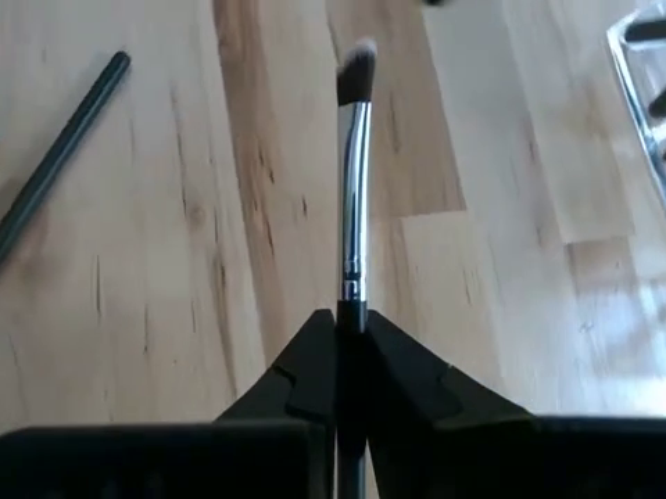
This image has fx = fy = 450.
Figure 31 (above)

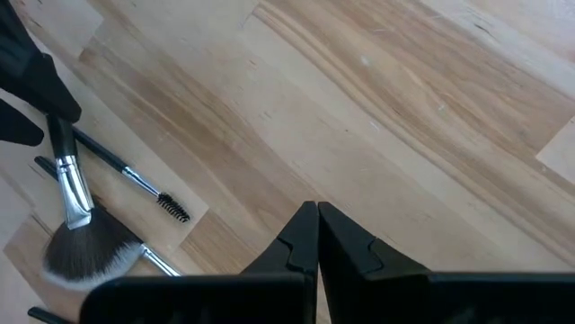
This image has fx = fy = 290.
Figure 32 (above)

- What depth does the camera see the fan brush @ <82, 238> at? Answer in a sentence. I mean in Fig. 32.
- The camera is separated from the fan brush @ <82, 238> by 178 millimeters.
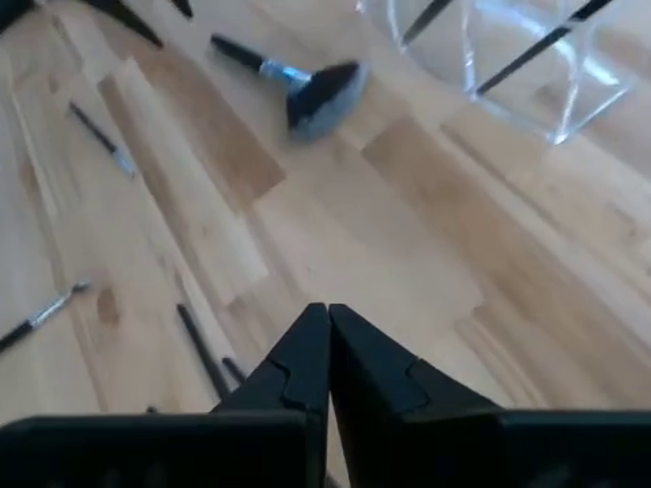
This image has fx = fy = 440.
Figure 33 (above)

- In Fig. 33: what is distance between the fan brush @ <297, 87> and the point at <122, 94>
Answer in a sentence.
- Going straight from the fan brush @ <297, 87> to the point at <122, 94> covers 178 millimeters.
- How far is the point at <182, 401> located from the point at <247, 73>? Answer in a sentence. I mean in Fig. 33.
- The direct distance between the point at <182, 401> and the point at <247, 73> works out to 242 millimeters.
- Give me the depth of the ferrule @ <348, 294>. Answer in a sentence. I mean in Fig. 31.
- Seen from the camera, the ferrule @ <348, 294> lies at a depth of 92 millimeters.
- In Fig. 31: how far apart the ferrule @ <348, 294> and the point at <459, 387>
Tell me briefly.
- Straight-line distance, the ferrule @ <348, 294> to the point at <459, 387>: 30 millimeters.
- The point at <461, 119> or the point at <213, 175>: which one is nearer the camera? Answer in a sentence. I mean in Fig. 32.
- Of the point at <461, 119> and the point at <213, 175>, the shallower in depth is the point at <461, 119>.
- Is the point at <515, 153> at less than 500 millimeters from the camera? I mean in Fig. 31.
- Yep.
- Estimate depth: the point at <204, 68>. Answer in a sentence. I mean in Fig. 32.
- The point at <204, 68> lies at roughly 180 millimeters from the camera.
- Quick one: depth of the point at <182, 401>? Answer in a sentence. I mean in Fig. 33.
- The point at <182, 401> lies at roughly 250 millimeters from the camera.
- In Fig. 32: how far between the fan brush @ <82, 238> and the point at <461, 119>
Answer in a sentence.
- The point at <461, 119> lies at a distance from the fan brush @ <82, 238> of about 228 millimeters.
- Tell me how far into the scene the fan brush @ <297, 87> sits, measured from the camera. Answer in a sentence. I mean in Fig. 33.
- Looking through the camera, the fan brush @ <297, 87> is about 306 millimeters away.
